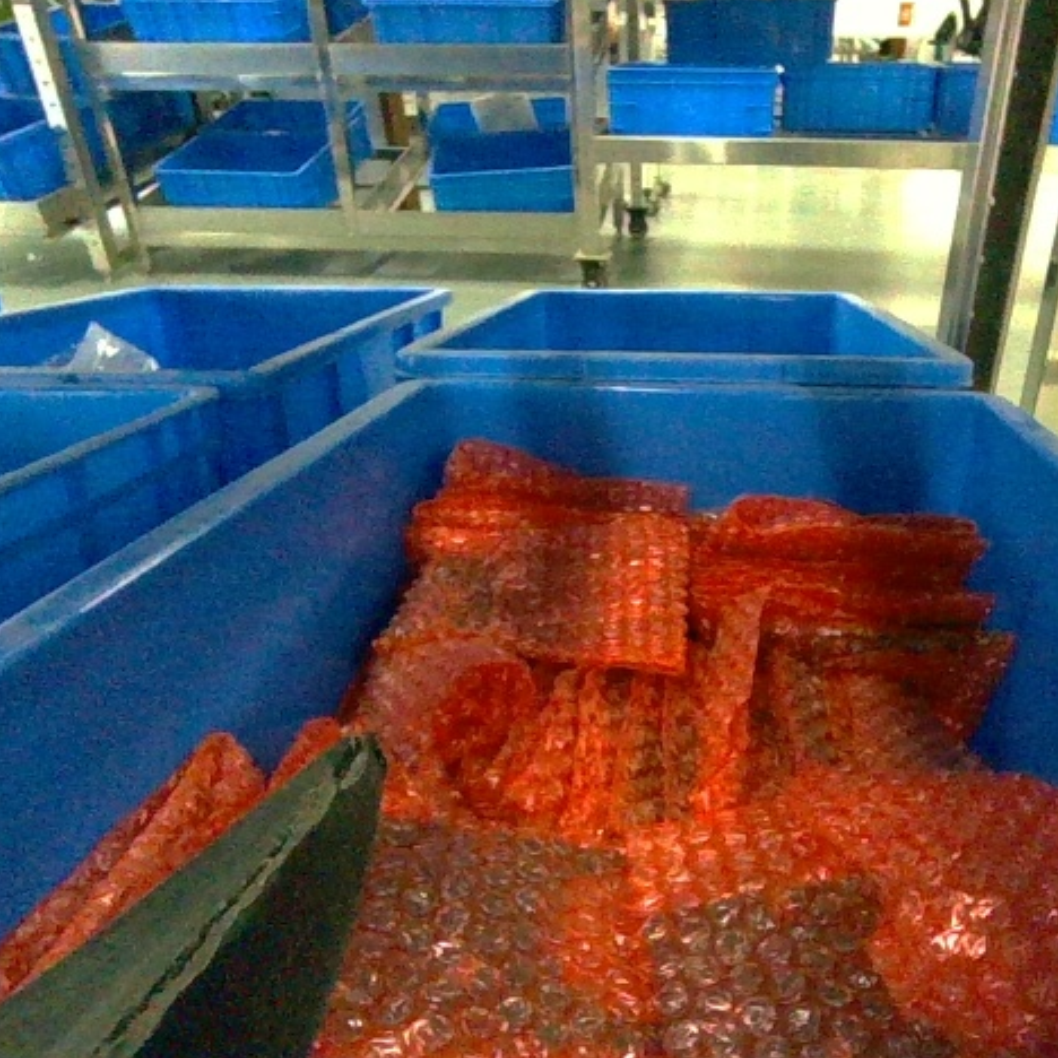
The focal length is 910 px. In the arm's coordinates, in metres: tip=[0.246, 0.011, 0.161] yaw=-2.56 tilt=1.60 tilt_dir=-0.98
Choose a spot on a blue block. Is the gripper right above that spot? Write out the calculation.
Blue block: pixel (44, 478)
Where the gripper would land: below the picture
Offset right in the picture ≈ -0.280 m
Offset up in the picture ≈ 0.273 m
Picture right, in the arm's axes = (cos(yaw), sin(yaw)) = (cos(-2.56), sin(-2.56)) = (-0.836, -0.549)
Picture up, in the arm's axes = (-sin(yaw), cos(yaw)) = (0.549, -0.836)
Move = offset right * picture right + offset up * picture up = -0.280 * (-0.836, -0.549) + 0.273 * (0.549, -0.836) = (0.384, -0.075) m
Goal = tip + move = (0.246, 0.011) + (0.384, -0.075) = (0.630, -0.064) m
Length of the move = sqrt(0.384^2 + (-0.075)^2) = 0.391 m
Lined up (within 0.02 m)? 0.391 >= 0.02, so no
